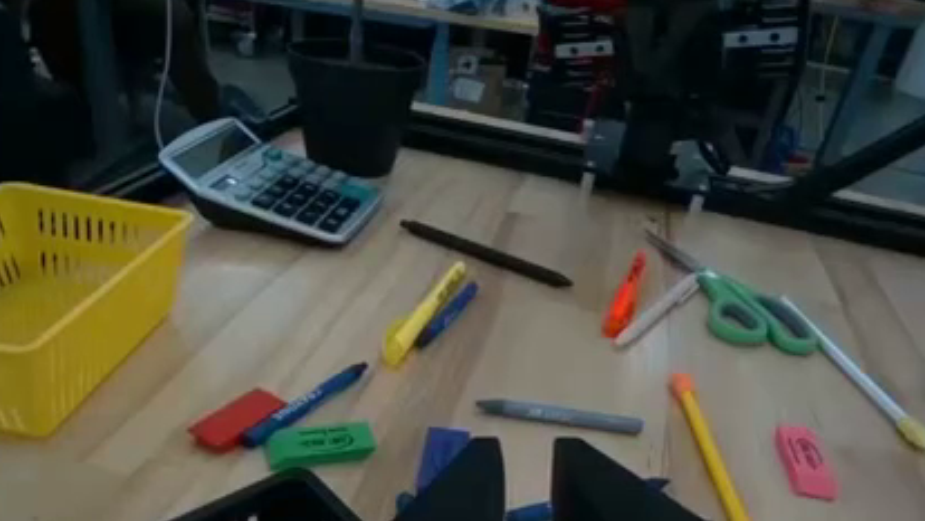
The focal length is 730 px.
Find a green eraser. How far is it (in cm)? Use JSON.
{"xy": [336, 443], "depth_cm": 33.7}
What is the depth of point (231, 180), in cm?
53.1
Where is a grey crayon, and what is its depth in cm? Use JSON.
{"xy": [539, 412], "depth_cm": 38.0}
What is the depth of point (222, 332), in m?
0.411
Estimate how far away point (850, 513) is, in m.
0.355
